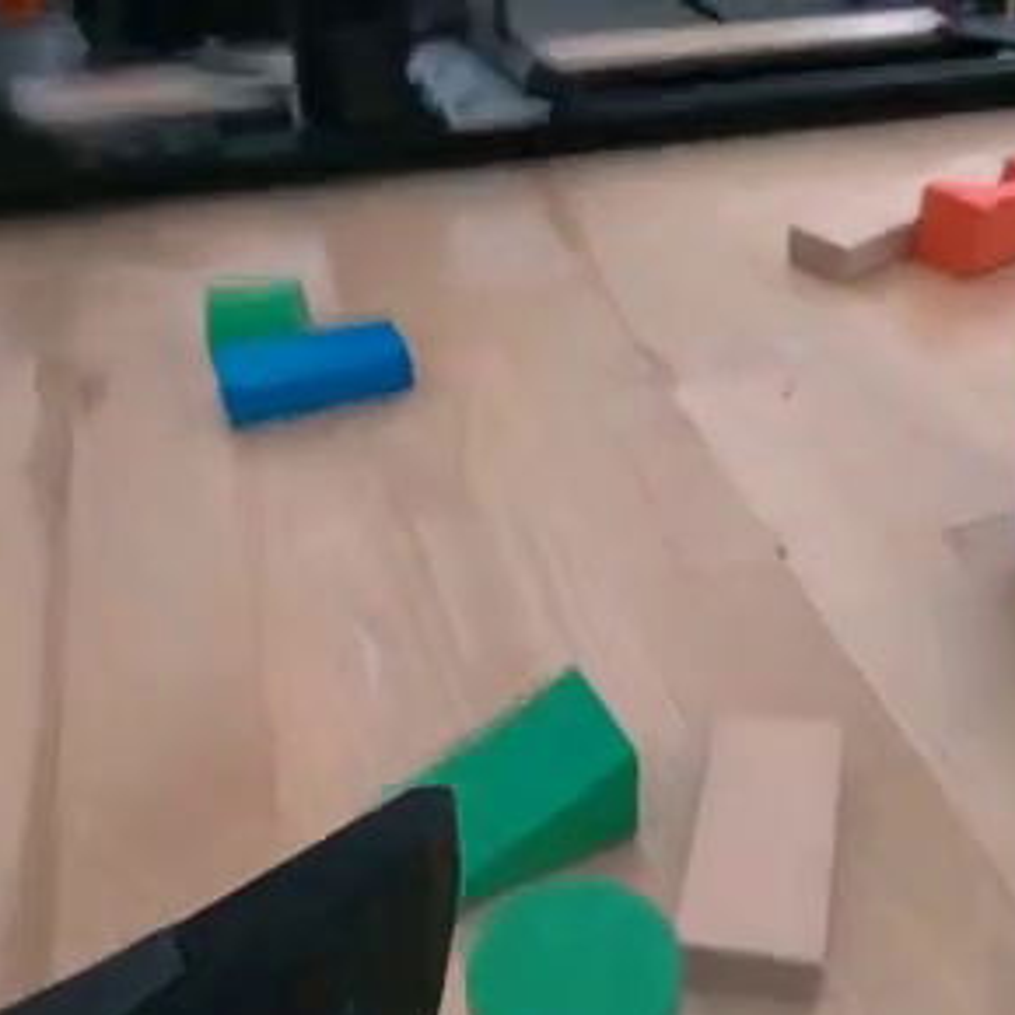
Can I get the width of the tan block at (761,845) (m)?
About 0.028m
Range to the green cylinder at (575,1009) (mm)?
About 148mm
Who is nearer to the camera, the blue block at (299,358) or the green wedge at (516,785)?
The green wedge
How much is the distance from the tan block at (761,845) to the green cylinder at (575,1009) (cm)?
About 8.2cm
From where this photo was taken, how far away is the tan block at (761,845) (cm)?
About 22.4cm
